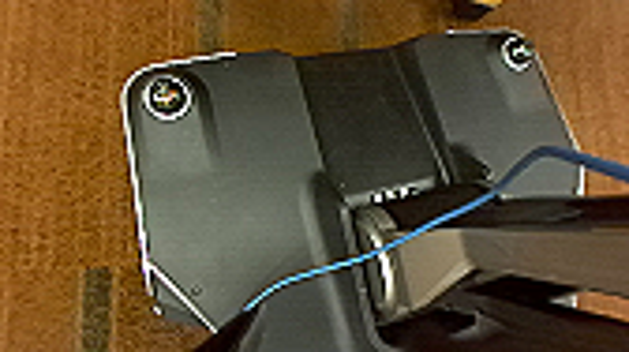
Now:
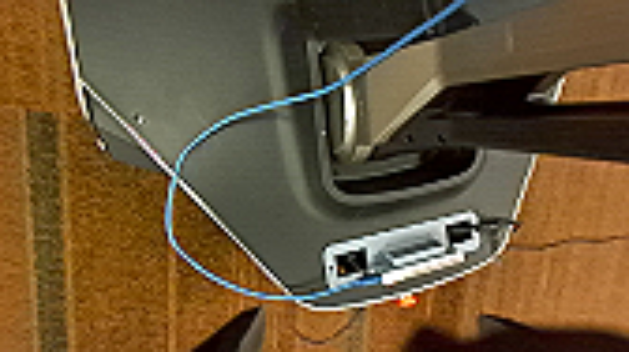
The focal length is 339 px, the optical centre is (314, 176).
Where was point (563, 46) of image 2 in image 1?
[572, 266]
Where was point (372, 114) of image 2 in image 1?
[410, 281]
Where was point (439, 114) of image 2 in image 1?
[475, 287]
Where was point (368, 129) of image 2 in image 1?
[407, 292]
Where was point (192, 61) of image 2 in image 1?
[241, 233]
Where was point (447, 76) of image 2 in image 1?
[474, 261]
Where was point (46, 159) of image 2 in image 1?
[99, 312]
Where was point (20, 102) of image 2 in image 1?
[81, 262]
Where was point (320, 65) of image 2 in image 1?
[353, 229]
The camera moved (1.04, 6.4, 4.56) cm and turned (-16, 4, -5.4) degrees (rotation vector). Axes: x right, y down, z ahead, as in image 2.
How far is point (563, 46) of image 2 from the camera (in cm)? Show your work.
In image 1: (572, 266)
Lens distortion: small
Corrected for the turn = (572, 266) rotated by (16, -4, 5.4) degrees = (523, 188)
Disparity in y = 188 - 46 = 142 px
Pixels from centre = 188 - 176 = 12 px
Depth = (focal length * move down - pixels from centre * move ahead) / disparity = (339 * 6.4 - 12 * 4.56) / 142 = (2169.6 - 54.72) / 142 = 2114.88 / 142 = 14.9 cm
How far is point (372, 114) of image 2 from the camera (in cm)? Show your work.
In image 1: (410, 281)
Lens distortion: small
Corrected for the turn = (410, 281) rotated by (16, -4, 5.4) degrees = (376, 189)
Disparity in y = 189 - 114 = 75 px
Pixels from centre = 189 - 176 = 13 px
Depth = (focal length * move down - pixels from centre * move ahead) / disparity = (339 * 6.4 - 13 * 4.56) / 75 = (2169.6 - 59.28) / 75 = 2110.32 / 75 = 28.1 cm
